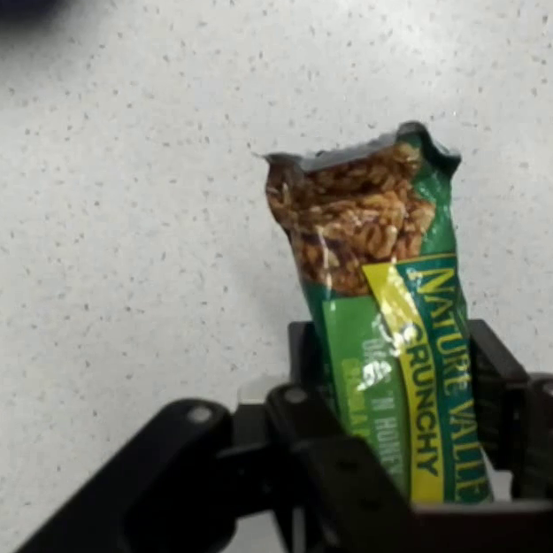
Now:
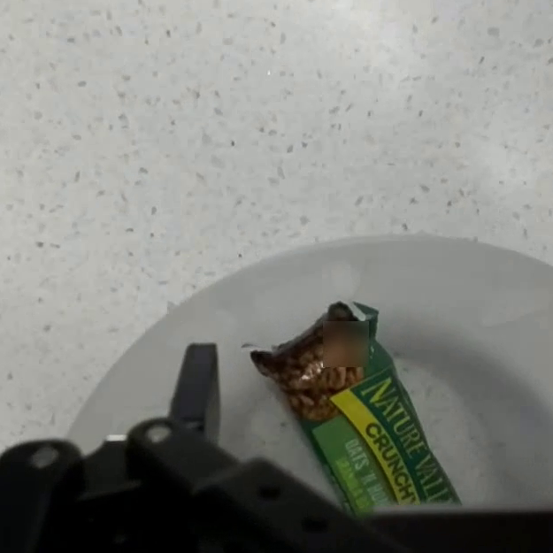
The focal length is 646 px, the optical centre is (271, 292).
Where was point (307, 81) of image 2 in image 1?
hidden
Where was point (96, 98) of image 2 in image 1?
[184, 192]
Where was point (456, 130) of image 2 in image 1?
[483, 243]
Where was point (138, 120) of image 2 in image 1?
[217, 213]
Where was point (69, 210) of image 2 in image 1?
[154, 281]
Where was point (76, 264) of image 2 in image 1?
[156, 326]
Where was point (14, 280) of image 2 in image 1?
[103, 335]
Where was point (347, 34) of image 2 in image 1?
hidden
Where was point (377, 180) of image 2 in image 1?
hidden
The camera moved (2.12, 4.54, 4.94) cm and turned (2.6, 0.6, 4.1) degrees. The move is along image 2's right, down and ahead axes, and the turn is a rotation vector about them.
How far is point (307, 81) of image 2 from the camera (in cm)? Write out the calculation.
Match in image 1: hidden, so can't triangulate
Depth ≈ 24.5 cm
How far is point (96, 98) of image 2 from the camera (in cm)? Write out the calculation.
Match in image 1: (184, 192)
Lens distortion: small
With the camera's turn undone = (184, 192) rotated by (-2.6, -0.6, -4.1) degrees = (172, 228)
Parallax in y = 228 - 98 = 130 px
Pixels from centre = 228 - 292 = -64 px
Depth = (focal length * move down - pixels from centre * move ahead) / parallax = (646 * 4.54 - (-64) * 4.94) / 130 = (2932.84 - (-316.16)) / 130 = 3249 / 130 = 25.0 cm
